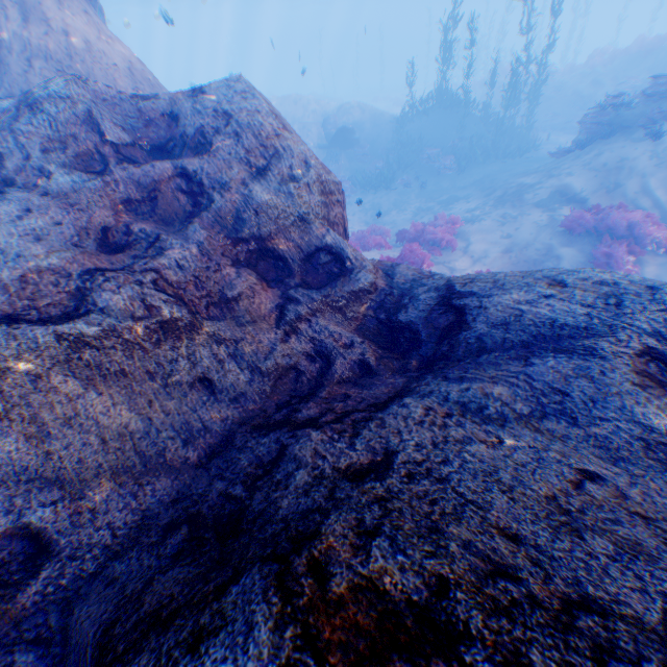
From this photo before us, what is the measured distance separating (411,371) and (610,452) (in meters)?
1.85

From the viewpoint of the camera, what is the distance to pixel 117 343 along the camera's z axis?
3.18 metres

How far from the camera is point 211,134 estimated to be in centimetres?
517

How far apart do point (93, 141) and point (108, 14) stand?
67377 millimetres

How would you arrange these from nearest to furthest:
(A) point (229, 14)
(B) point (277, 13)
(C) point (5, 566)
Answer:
(C) point (5, 566)
(A) point (229, 14)
(B) point (277, 13)

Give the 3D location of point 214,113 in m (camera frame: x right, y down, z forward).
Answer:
(-1.92, -3.55, 5.37)

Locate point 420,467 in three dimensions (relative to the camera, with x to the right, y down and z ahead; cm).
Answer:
(60, 93, 231)

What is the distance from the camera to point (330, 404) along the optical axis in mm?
3379

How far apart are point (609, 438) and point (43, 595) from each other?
13.4 ft

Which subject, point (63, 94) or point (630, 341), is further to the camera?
point (63, 94)

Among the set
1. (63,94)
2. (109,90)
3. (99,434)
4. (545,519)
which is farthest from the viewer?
(109,90)

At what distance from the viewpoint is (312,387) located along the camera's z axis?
154 inches

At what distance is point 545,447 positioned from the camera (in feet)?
8.43

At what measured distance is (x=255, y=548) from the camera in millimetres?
1799

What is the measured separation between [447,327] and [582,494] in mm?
2140

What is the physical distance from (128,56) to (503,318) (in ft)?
37.5

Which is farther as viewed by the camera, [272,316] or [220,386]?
[272,316]

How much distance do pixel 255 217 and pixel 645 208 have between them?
1242 cm

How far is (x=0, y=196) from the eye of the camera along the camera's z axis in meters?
4.23

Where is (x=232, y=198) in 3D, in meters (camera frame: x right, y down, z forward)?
(-1.41, -1.89, 4.66)

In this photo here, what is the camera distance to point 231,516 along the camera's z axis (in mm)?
2273

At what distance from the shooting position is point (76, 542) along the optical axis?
2.32 metres

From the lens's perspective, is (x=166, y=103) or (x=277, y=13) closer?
(x=166, y=103)
